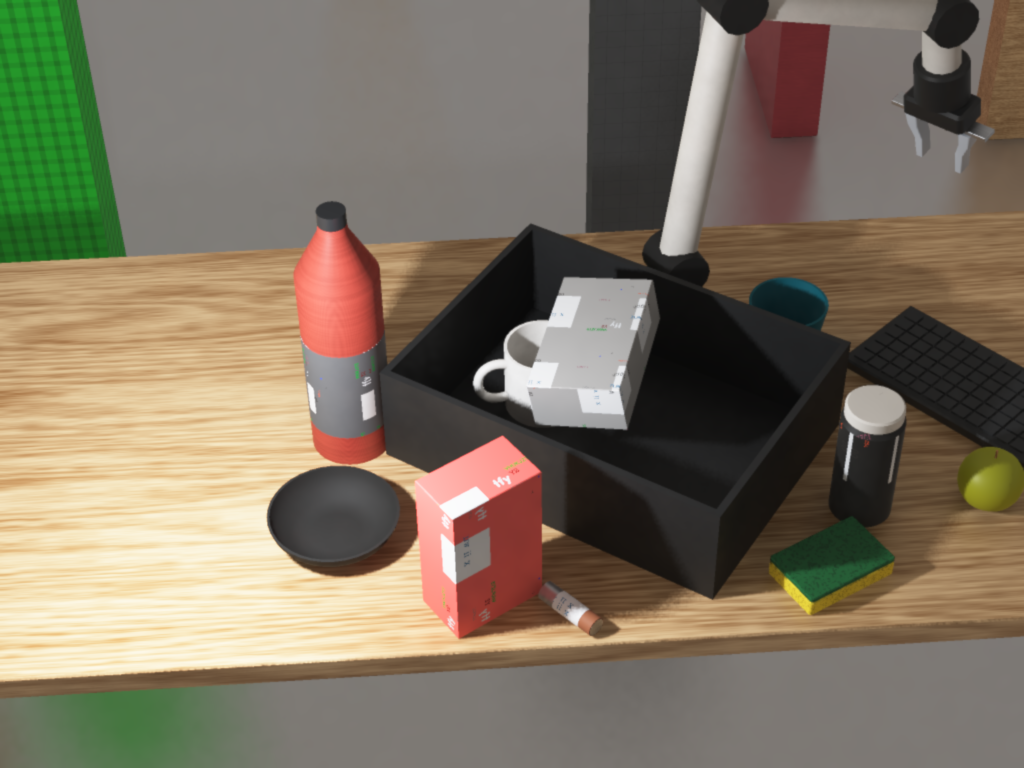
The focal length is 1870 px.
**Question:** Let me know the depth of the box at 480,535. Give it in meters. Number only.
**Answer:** 1.77

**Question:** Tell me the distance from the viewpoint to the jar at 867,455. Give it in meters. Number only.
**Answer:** 1.87

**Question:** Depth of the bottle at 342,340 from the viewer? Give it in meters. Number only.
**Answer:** 1.90

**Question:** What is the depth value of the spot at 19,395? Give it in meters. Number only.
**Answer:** 2.11

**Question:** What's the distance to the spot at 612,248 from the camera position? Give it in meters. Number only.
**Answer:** 2.30

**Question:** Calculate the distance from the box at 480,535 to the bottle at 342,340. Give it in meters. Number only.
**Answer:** 0.27

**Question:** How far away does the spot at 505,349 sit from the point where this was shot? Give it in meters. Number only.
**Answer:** 2.03

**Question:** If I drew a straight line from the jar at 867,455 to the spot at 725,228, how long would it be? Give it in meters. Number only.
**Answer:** 0.54

